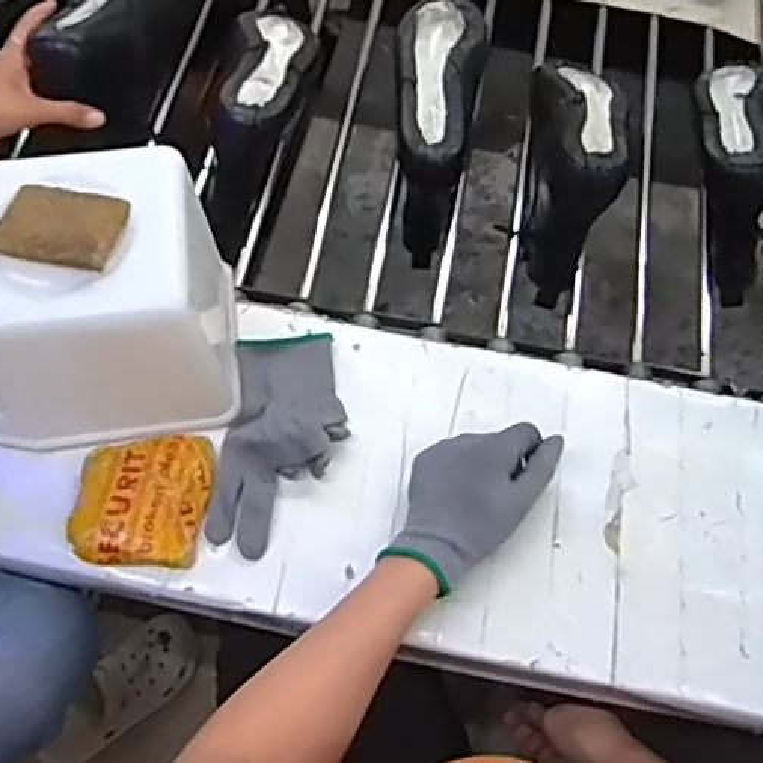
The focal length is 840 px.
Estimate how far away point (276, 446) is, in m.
0.599
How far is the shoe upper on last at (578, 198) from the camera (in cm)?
72.7
